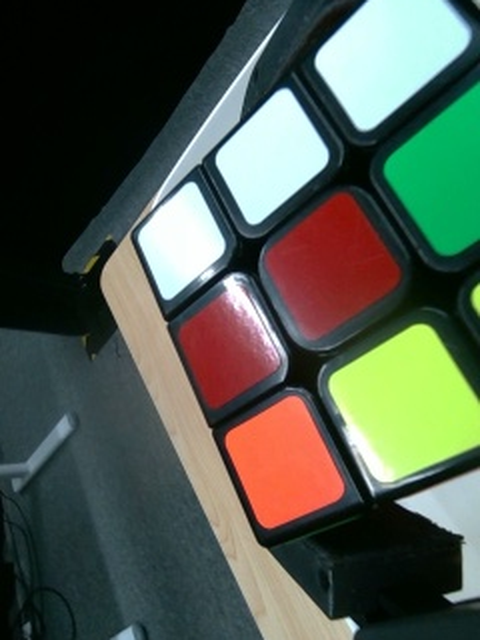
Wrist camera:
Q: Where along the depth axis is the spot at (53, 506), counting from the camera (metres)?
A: Approximately 1.59 metres.
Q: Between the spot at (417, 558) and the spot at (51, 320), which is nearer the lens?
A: The spot at (417, 558).
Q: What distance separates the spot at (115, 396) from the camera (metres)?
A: Approximately 1.47 metres.
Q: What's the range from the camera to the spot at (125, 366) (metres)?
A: Approximately 1.46 metres.
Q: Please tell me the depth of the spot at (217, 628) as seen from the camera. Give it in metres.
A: Approximately 1.05 metres.
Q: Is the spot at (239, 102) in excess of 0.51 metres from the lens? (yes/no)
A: No.
